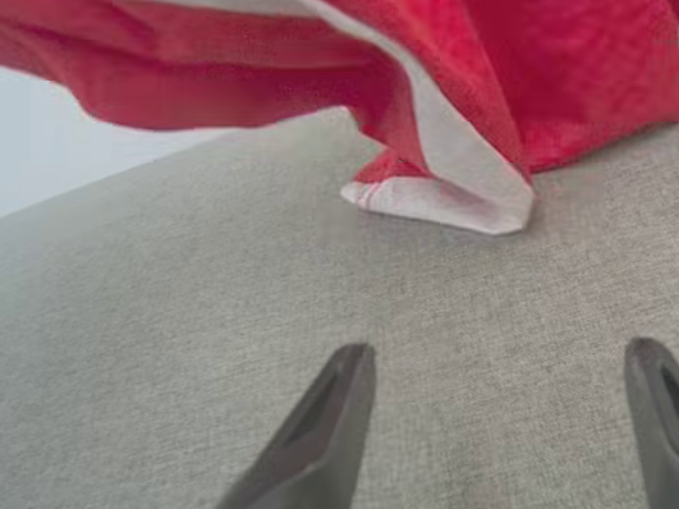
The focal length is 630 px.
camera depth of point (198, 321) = 9.9 in
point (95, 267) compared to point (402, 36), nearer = point (402, 36)
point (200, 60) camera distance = 7.3 in
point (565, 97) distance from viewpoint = 8.3 in
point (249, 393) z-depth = 8.1 in
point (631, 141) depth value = 8.7 in
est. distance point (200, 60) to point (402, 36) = 2.2 in
